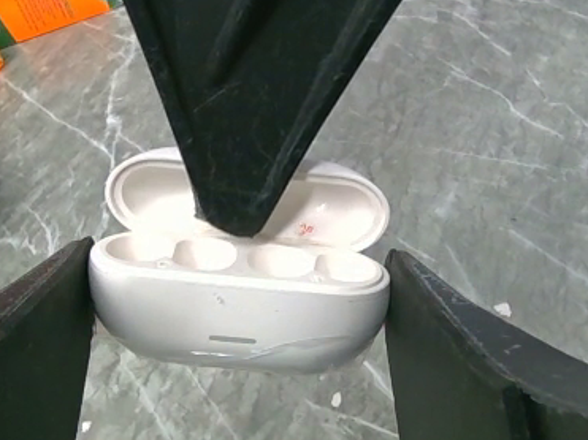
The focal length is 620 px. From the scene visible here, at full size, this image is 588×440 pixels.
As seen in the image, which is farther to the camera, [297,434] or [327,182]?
[297,434]

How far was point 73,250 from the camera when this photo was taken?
13.7cm

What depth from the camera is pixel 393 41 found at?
54.4 centimetres

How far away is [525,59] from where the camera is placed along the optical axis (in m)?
0.495

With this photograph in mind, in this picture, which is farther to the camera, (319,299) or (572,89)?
(572,89)

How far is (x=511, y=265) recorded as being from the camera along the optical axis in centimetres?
37.2

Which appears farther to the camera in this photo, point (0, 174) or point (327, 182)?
point (0, 174)

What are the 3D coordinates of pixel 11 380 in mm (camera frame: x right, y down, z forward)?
(-42, 24, 93)

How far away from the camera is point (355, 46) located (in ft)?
0.377

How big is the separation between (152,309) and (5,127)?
50.9cm

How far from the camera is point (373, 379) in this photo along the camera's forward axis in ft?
1.118

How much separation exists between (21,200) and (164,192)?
15.54 inches

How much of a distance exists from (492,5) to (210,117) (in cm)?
50.3

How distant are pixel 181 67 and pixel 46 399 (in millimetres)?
66

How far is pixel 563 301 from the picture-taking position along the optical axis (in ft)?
1.152

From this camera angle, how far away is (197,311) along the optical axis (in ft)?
0.423

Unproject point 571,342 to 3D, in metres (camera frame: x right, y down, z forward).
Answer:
(0.146, 0.064, 0.335)

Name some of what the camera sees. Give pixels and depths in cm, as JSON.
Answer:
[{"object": "white charging case", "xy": [238, 315], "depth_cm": 12.9}]
